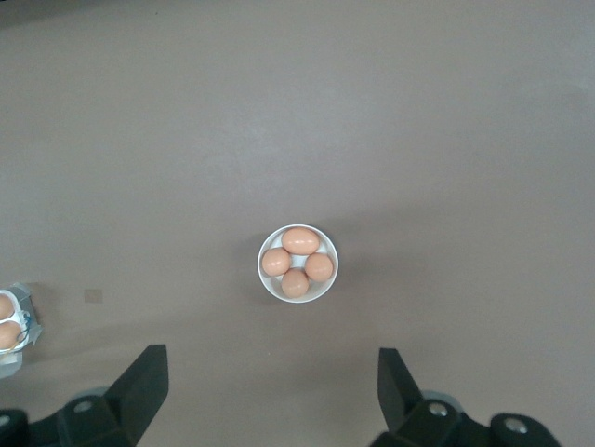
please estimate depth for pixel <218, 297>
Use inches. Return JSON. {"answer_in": 23.2}
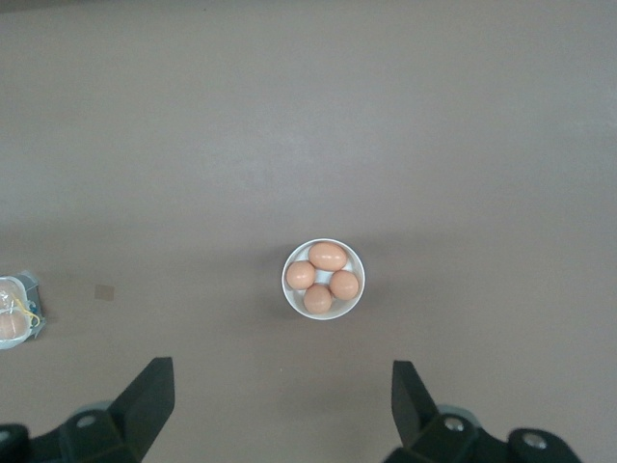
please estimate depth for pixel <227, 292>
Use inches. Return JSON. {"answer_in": 23.0}
